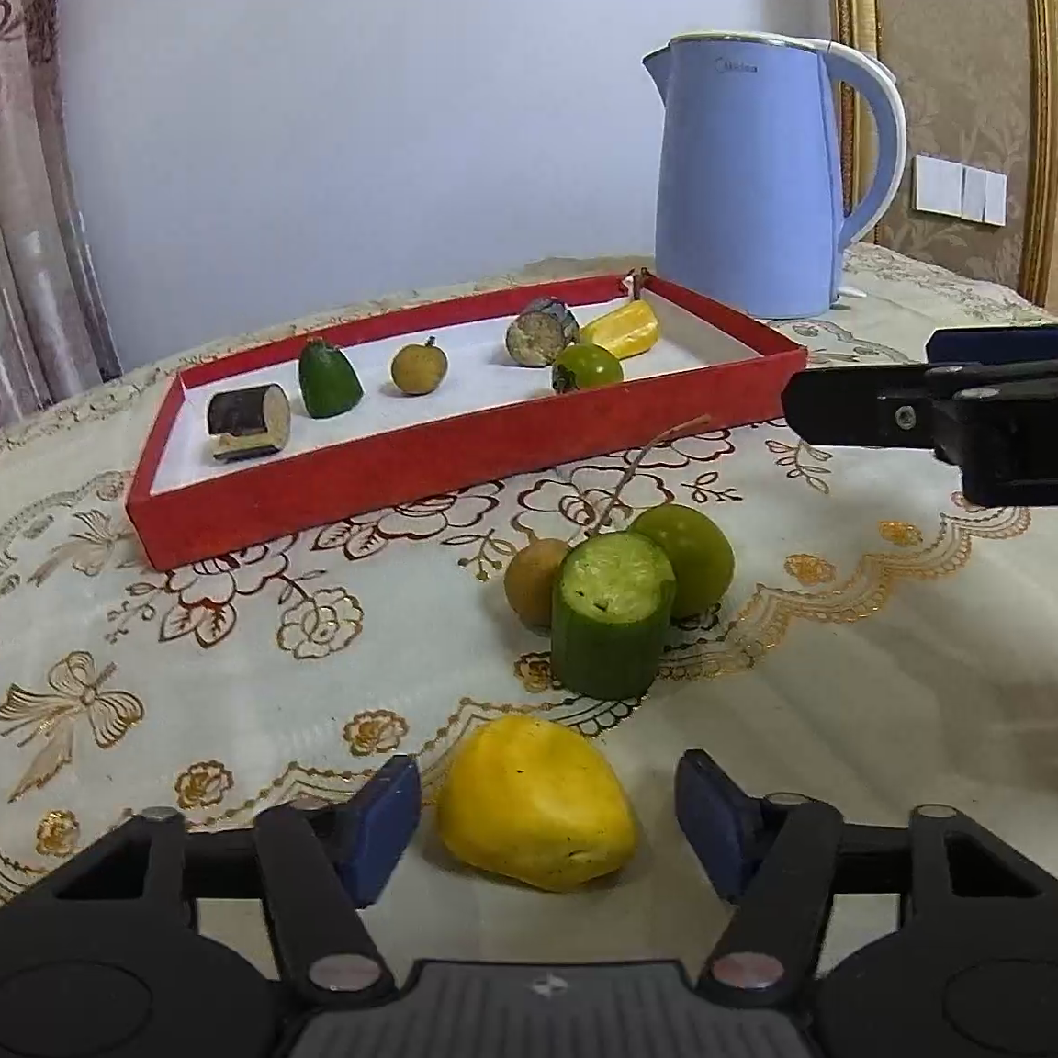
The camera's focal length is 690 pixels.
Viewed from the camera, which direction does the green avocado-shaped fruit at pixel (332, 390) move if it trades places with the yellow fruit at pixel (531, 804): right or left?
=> Right.
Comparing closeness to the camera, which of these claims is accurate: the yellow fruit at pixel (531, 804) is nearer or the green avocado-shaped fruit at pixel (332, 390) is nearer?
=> The yellow fruit is nearer.
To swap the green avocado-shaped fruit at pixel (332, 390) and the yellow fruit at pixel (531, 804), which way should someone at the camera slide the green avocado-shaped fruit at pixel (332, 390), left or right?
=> Right.
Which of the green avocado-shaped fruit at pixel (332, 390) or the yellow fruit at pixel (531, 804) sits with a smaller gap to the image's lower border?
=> The yellow fruit.
